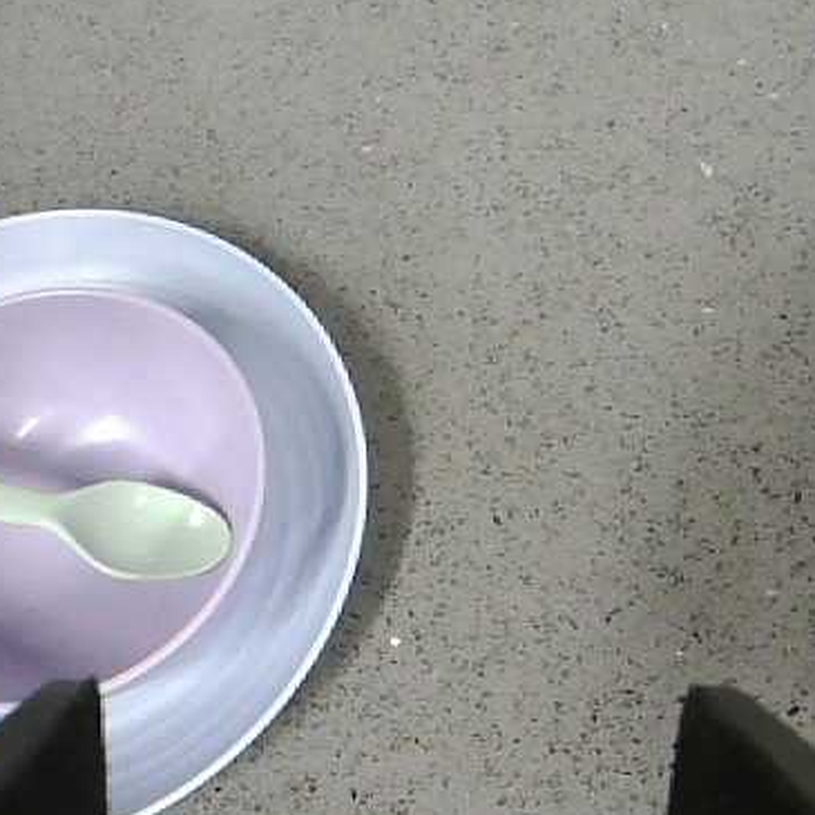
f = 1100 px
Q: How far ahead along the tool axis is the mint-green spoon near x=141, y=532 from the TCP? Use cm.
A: 23.1 cm
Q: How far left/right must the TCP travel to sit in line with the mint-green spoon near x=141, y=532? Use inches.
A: 3.2 in to the left
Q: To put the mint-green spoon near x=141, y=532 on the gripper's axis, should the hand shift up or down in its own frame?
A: down
